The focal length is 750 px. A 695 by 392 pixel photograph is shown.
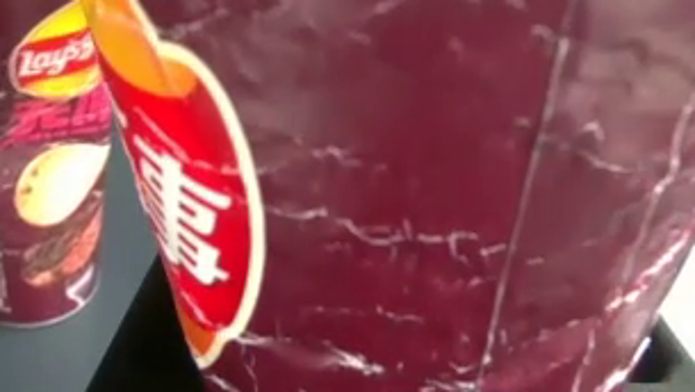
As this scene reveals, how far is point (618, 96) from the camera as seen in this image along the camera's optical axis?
4.1 centimetres

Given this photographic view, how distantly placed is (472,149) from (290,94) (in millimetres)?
10

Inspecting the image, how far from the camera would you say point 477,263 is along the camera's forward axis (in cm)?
4.8

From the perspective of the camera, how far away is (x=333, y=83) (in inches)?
1.57

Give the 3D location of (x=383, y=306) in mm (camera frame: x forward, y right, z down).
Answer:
(51, 2, 7)

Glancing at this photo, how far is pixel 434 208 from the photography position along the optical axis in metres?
0.04

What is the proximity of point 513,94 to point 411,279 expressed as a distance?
1.5 centimetres

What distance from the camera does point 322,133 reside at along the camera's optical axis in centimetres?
4.2

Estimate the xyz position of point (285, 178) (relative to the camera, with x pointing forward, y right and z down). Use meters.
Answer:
(0.046, -0.004, -0.001)

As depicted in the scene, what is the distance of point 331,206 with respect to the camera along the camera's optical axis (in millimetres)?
46

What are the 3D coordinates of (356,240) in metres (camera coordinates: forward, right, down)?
(0.047, 0.001, 0.003)

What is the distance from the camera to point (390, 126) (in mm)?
41

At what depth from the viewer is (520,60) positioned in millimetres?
39

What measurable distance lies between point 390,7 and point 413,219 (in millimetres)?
14

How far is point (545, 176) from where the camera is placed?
0.143 feet

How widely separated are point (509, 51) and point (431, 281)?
0.02 metres
